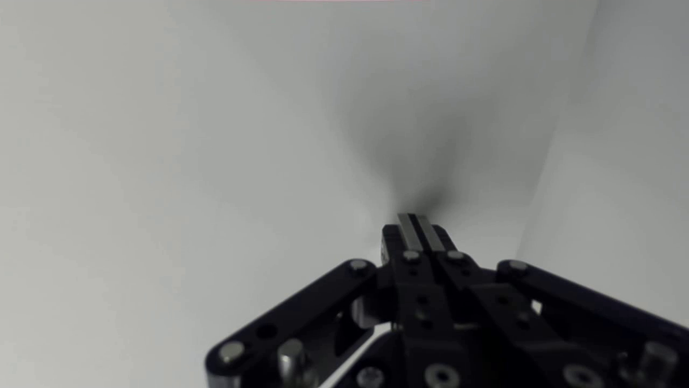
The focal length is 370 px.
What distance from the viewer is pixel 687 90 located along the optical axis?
37.5cm

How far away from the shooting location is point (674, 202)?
38.6 cm

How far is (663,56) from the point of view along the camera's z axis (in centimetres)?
36.9

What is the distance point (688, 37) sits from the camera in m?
0.370

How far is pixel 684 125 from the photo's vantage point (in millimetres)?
376
